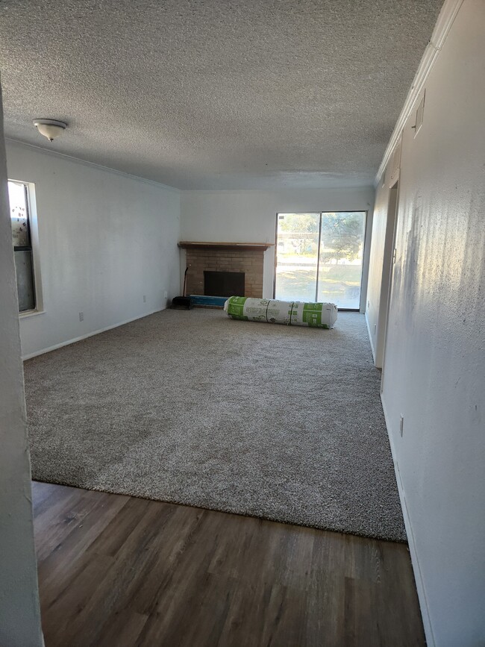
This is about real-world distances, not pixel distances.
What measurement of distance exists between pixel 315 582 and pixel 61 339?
442 centimetres

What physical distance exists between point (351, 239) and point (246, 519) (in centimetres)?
658

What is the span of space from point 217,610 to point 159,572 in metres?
0.31

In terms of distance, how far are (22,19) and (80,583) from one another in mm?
2425

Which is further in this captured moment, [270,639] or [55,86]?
[55,86]

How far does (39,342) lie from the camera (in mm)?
4754

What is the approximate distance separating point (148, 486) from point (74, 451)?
2.20 ft

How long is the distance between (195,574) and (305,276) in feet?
22.4

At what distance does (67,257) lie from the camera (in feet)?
16.9

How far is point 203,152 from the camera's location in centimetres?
454

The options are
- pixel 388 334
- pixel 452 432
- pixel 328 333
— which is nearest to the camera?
pixel 452 432

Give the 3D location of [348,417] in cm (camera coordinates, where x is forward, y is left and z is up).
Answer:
(318, -83, -74)

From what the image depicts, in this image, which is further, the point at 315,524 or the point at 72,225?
the point at 72,225

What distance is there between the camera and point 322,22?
1.75m

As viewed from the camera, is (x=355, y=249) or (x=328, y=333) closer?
(x=328, y=333)

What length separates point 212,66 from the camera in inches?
87.3

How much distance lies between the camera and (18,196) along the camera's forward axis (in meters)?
4.48

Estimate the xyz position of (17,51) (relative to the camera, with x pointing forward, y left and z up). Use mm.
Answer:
(2123, 1182, 1426)

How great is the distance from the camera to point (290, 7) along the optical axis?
1631 mm

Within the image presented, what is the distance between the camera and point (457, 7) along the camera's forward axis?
1.50 meters

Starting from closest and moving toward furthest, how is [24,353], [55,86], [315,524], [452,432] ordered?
[452,432], [315,524], [55,86], [24,353]

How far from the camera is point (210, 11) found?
5.49 ft

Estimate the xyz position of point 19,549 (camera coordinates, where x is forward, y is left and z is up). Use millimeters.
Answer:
(1140, 630, -637)
